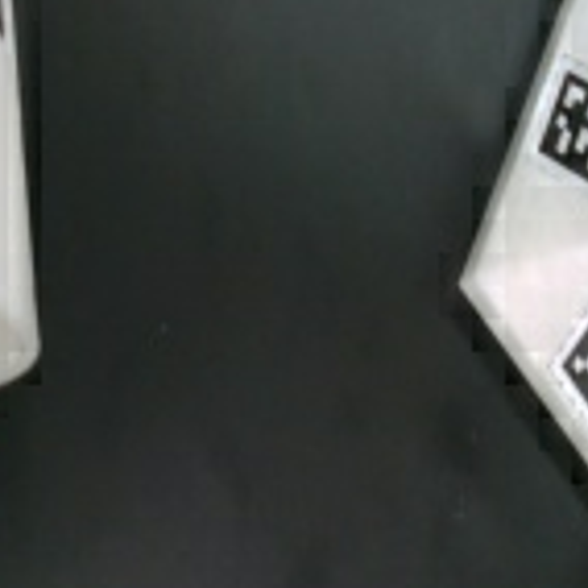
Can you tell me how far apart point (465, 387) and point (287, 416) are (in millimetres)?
63

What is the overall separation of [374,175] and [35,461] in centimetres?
12.1

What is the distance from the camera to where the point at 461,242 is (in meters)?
0.230

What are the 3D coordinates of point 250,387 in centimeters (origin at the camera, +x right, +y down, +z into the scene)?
(-1.4, 1.7, 21.0)

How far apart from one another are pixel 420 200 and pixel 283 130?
0.164 ft

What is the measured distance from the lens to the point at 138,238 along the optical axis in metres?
0.205

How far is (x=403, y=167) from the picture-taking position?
0.745ft

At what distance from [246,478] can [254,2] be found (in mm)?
88

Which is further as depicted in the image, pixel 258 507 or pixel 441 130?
pixel 441 130

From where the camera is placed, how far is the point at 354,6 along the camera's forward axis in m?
0.226

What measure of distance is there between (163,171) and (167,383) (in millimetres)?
38

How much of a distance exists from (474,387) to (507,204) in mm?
37

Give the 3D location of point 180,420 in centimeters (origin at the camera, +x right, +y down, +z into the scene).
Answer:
(-3.6, 2.2, 20.4)

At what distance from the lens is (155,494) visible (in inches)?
7.92

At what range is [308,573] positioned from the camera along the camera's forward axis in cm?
21.0

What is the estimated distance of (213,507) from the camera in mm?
205

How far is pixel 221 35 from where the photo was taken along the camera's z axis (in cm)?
21.5

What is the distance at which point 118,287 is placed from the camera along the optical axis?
0.202m

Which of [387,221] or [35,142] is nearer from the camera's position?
[35,142]

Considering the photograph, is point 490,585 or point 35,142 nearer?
point 35,142

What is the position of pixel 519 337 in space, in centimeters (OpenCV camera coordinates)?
(7.6, 0.8, 22.1)
